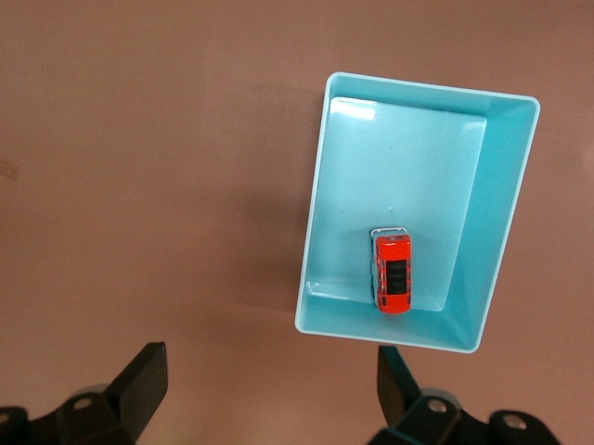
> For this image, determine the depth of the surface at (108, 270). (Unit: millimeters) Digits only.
557
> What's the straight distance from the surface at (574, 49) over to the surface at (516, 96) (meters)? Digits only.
0.187
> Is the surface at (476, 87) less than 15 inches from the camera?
Nope
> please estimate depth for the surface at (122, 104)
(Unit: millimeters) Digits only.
505
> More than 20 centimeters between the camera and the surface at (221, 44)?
Yep
